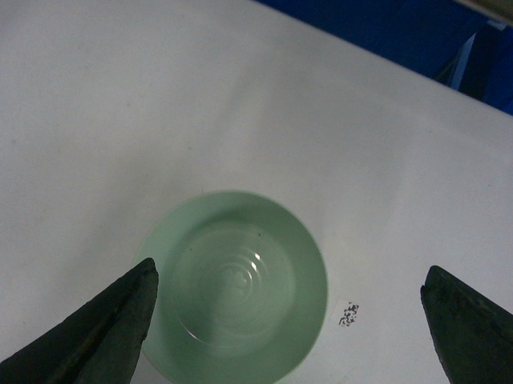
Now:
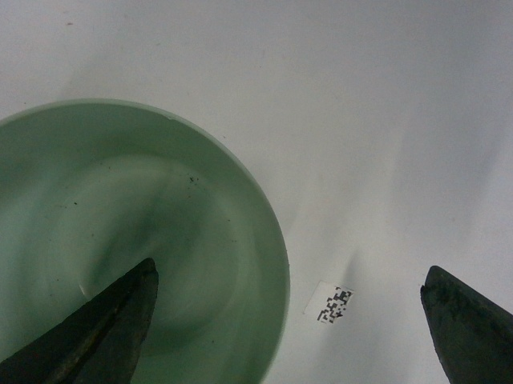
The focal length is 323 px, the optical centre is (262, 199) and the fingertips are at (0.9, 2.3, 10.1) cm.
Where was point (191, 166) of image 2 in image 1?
[261, 226]
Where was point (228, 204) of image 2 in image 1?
[284, 248]
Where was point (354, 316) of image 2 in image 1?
[362, 321]
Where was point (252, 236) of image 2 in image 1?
[299, 266]
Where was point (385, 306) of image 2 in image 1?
[381, 315]
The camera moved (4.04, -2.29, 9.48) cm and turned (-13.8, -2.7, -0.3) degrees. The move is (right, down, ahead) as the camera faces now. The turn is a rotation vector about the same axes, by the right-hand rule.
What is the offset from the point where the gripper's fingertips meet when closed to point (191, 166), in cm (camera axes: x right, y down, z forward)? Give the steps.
In image 1: (261, 226)
Lens distortion: small
Without the rotation = (261, 226) rotated by (13.8, 2.7, 0.3) degrees = (276, 148)
Disparity in x = 276 - 191 = 85 px
Pixels from centre = 276 - 262 = 14 px
Depth = (focal length * move right - pixels from centre * move ahead) / disparity = (323 * 4.04 - 14 * 9.48) / 85 = (1304.92 - 132.72) / 85 = 1172.2 / 85 = 13.8 cm
Right of the camera = (x - centre x) * depth / focal length = (191 - 262) * 13.8 / 323 = -3.0 cm
Down from the camera = (y - centre y) * depth / focal length = (166 - 199) * 13.8 / 323 = -1.4 cm
Offset = (right, down, depth) - fingertips = (-3.0, -1.4, 13.8) - (0.9, 2.3, 10.1) = (-3.9, -3.7, 3.7) cm
Is that point where the fingertips would close? no
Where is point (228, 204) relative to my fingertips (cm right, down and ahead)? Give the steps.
In image 1: (284, 248)
Lens distortion: small
Without the rotation = (284, 248) rotated by (13.8, 2.7, 0.3) degrees = (299, 170)
Disparity in x = 299 - 228 = 71 px
Pixels from centre = 299 - 262 = 37 px
Depth = (focal length * move right - pixels from centre * move ahead) / disparity = (323 * 4.04 - 37 * 9.48) / 71 = (1304.92 - 350.76) / 71 = 954.16 / 71 = 13.4 cm
Right of the camera = (x - centre x) * depth / focal length = (228 - 262) * 13.4 / 323 = -1.4 cm
Down from the camera = (y - centre y) * depth / focal length = (204 - 199) * 13.4 / 323 = 0.2 cm
Offset = (right, down, depth) - fingertips = (-1.4, 0.2, 13.4) - (0.9, 2.3, 10.1) = (-2.3, -2.1, 3.3) cm
Is that point where the fingertips would close? no
